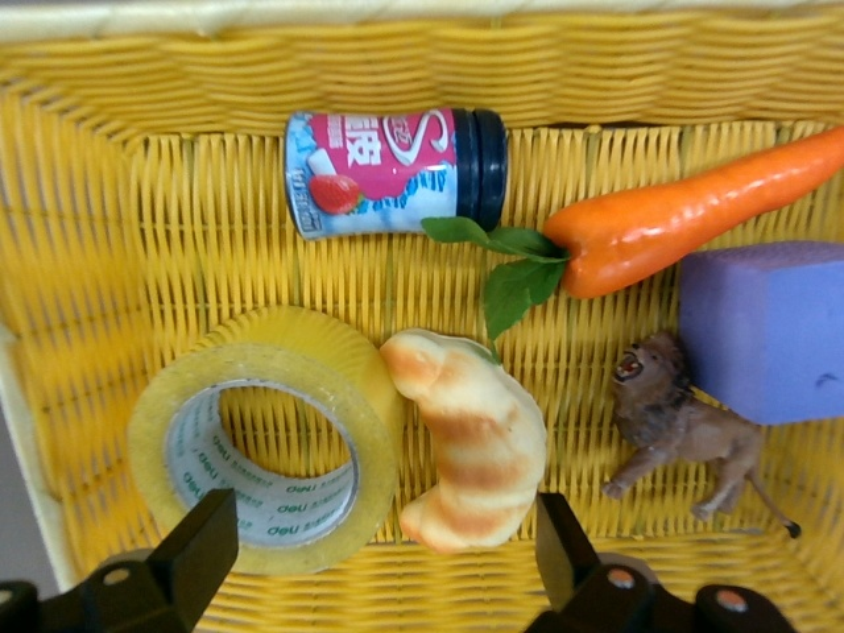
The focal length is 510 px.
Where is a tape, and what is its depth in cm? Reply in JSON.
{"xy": [300, 526], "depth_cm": 22.9}
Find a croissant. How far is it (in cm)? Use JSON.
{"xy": [484, 422], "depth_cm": 21.7}
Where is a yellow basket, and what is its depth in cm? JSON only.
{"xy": [148, 231], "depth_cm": 23.1}
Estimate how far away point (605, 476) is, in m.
0.270
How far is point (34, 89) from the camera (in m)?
0.181
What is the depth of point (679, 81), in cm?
19.2
